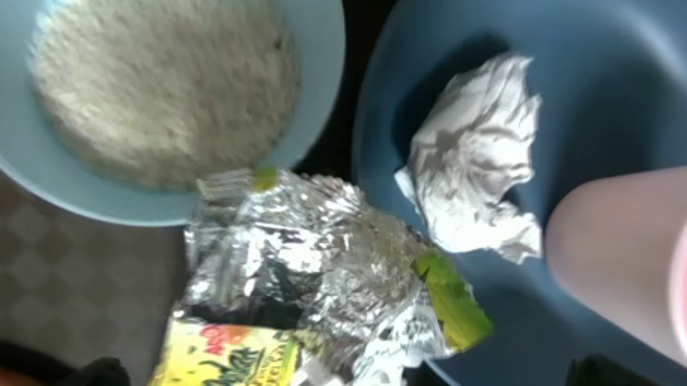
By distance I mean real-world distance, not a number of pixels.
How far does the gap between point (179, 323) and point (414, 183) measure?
9.9 centimetres

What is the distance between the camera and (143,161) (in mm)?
176

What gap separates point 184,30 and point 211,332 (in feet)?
0.365

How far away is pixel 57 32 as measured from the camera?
175 mm

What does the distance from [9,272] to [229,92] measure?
0.357 ft

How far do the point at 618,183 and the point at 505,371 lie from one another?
0.089 m

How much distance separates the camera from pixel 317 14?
16.7 cm

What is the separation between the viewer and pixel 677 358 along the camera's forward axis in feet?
0.488

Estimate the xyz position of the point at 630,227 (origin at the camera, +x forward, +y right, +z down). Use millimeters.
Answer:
(166, 99, 12)

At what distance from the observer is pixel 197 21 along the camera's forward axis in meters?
0.185

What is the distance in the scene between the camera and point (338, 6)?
6.10 inches

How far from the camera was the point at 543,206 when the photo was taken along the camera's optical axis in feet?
0.735

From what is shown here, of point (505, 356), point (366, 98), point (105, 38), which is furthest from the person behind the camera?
point (505, 356)

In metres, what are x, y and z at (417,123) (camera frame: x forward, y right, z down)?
(0.205, 0.031, -0.029)

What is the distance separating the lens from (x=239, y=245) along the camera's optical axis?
154mm

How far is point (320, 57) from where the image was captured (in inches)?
6.77

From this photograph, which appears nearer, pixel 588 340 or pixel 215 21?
pixel 215 21

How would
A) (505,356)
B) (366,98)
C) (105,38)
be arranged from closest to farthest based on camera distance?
(366,98) < (105,38) < (505,356)

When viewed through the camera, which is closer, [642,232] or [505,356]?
[642,232]

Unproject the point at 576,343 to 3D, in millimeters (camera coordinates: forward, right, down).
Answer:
(221, 107, 69)

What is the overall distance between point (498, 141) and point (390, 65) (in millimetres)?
56

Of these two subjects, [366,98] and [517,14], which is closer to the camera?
[366,98]

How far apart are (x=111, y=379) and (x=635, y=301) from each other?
156mm
